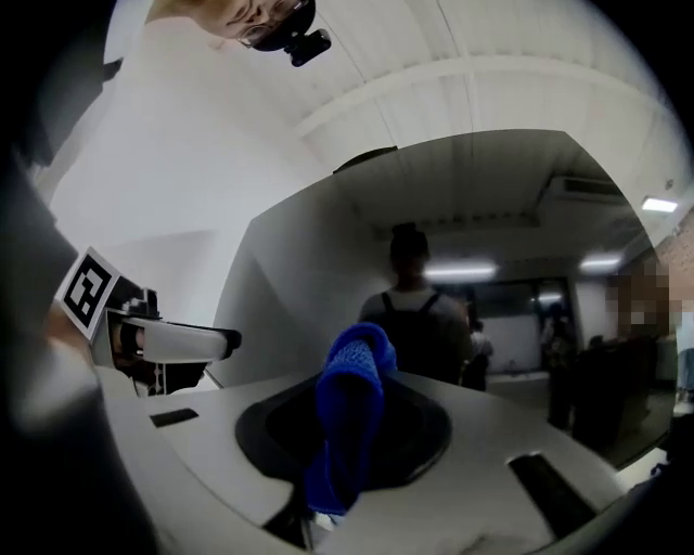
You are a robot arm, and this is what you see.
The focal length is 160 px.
| the point at (209,206) depth estimate | 624 mm |
| the point at (219,292) camera distance | 649 mm |
| 3D distance between the point at (198,262) and the point at (209,206) | 287 mm |
| greater camera distance (the point at (240,170), the point at (198,262)) | the point at (240,170) |
| less depth (the point at (269,166) vs the point at (236,147)) | the point at (236,147) |
| the point at (236,224) observed depth | 751 mm |
